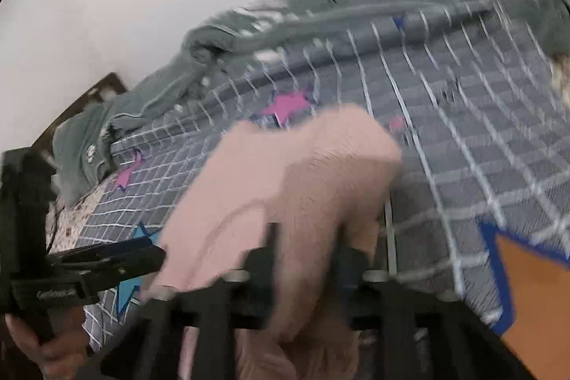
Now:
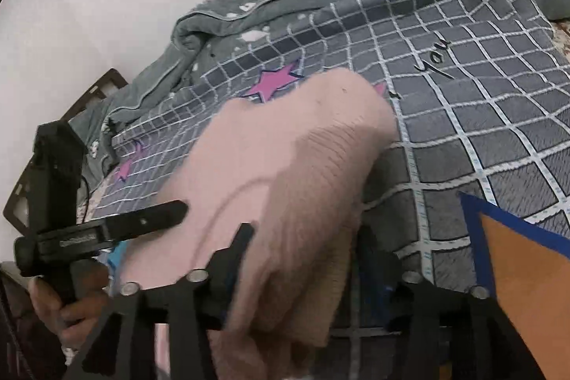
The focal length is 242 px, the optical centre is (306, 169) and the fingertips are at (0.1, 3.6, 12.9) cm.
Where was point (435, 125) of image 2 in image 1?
[450, 155]
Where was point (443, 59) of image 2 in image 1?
[453, 93]
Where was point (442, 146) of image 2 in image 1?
[457, 174]
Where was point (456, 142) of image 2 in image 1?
[469, 170]
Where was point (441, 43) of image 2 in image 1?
[451, 77]
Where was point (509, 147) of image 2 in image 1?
[515, 175]
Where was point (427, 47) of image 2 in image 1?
[438, 81]
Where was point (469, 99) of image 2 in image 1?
[477, 132]
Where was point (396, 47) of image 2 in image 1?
[410, 78]
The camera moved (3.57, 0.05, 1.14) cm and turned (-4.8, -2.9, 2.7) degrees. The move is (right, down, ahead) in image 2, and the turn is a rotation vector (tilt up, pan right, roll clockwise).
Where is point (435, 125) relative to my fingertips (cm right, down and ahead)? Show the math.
In image 1: (450, 155)
Lens distortion: too large to triangulate
Estimated depth ≈ 16.3 cm
Right of the camera ≈ 9.8 cm
Down from the camera ≈ -3.3 cm
Offset = (right, down, depth) − fingertips = (9.8, -3.3, 16.3) − (0.1, 3.6, 12.9) = (9.7, -6.9, 3.4) cm
Between the fingers? no
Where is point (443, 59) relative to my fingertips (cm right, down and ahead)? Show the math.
In image 1: (453, 93)
Lens distortion: too large to triangulate
Estimated depth ≈ 22.1 cm
Right of the camera ≈ 15.5 cm
Down from the camera ≈ -12.4 cm
Offset = (right, down, depth) − fingertips = (15.5, -12.4, 22.1) − (0.1, 3.6, 12.9) = (15.4, -16.0, 9.2) cm
Between the fingers? no
